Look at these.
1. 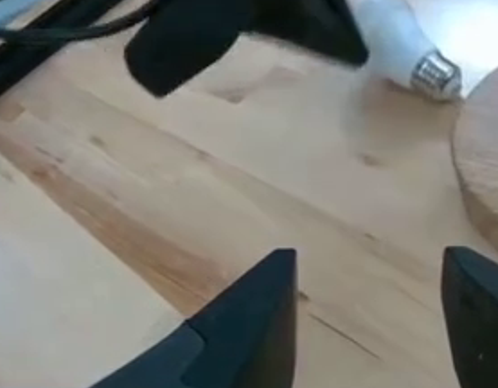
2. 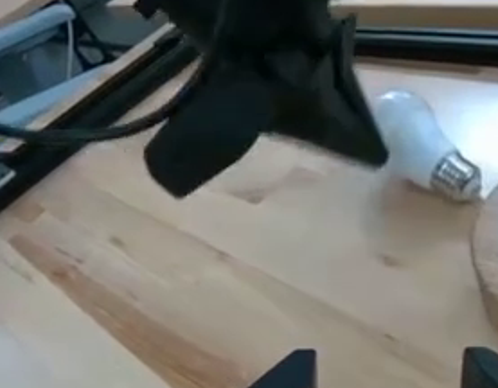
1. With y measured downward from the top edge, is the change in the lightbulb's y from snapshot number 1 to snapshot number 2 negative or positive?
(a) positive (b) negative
(a) positive
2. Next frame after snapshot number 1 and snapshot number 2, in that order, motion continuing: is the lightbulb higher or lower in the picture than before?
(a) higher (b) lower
(b) lower
